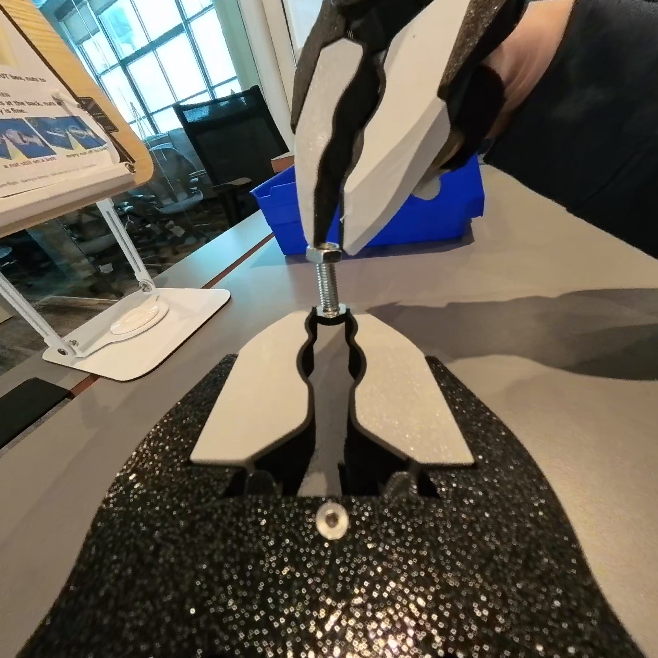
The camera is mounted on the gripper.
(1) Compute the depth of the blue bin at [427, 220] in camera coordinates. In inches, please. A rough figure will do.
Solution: ~14 inches
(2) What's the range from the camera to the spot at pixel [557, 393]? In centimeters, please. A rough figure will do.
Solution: ~17 centimeters
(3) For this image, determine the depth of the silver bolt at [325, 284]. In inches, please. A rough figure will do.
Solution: ~5 inches
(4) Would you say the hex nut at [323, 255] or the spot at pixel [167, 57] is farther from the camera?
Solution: the spot at pixel [167, 57]
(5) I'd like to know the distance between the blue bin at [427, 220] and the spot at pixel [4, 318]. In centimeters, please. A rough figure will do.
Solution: ~393 centimeters
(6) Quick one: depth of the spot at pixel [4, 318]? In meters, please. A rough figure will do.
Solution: ~2.62 meters
